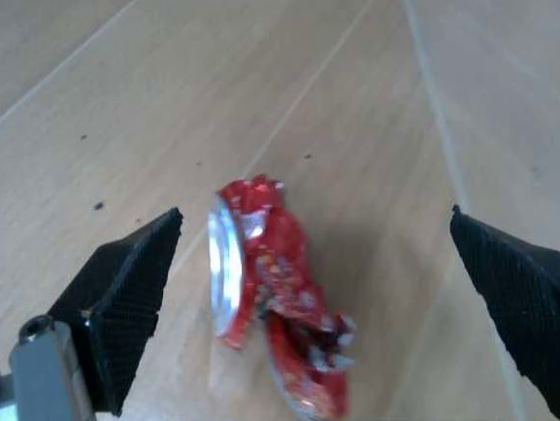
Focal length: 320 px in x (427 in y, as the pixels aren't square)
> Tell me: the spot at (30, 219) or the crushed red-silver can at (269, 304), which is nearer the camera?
The crushed red-silver can at (269, 304)
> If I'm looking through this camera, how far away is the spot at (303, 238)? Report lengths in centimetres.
17.3 cm
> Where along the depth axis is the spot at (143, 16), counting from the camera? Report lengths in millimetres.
245 mm
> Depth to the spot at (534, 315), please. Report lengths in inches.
3.2 in
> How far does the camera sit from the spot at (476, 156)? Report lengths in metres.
0.241 m
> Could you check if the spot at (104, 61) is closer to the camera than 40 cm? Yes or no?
Yes
